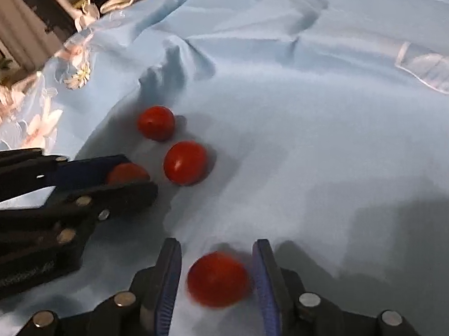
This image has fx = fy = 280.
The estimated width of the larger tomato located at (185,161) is 28 millimeters.
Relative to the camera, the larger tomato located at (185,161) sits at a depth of 167 millimeters.
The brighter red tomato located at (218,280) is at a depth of 114 millimeters.
